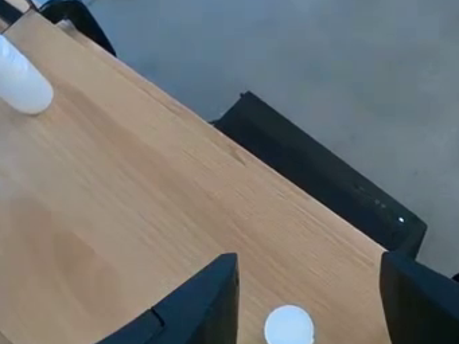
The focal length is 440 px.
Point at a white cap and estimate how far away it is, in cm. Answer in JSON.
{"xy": [288, 328], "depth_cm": 23.1}
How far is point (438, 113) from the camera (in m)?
1.414
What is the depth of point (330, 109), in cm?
142.6
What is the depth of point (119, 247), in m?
0.309
